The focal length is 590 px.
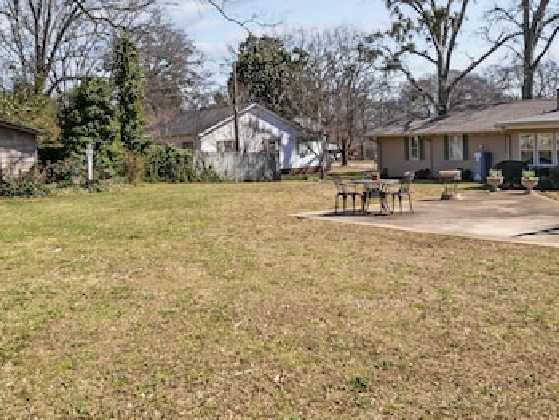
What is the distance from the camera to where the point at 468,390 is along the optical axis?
4150 millimetres

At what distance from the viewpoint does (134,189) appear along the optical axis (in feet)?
75.2

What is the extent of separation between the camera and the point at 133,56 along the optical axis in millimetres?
26752

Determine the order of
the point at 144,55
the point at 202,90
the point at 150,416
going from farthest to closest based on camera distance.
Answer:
the point at 202,90, the point at 144,55, the point at 150,416

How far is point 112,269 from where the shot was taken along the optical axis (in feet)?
26.8

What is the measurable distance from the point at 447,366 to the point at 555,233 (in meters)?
6.89

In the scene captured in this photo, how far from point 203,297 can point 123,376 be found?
2098 mm

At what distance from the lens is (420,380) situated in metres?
4.33

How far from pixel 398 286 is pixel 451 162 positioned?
70.4 feet

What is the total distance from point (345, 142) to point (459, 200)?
2211cm

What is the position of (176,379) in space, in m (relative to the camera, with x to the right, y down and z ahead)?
(-0.75, 1.22, 4.47)

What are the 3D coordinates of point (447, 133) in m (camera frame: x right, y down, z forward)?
(7.76, -3.55, 26.61)

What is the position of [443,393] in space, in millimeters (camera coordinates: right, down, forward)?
(1118, 1237, 4114)

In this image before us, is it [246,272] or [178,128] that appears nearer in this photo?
[246,272]

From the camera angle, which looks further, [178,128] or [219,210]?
[178,128]

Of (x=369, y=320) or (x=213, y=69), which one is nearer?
(x=369, y=320)

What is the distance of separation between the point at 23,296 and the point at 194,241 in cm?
370

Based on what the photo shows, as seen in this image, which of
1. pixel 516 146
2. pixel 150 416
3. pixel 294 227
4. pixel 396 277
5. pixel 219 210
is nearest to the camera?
pixel 150 416

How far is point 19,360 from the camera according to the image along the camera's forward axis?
4.92m

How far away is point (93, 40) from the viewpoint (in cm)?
3207

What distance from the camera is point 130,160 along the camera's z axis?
25.3 m

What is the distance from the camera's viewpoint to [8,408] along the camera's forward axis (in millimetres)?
4096

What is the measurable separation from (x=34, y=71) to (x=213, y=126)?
10.4 meters
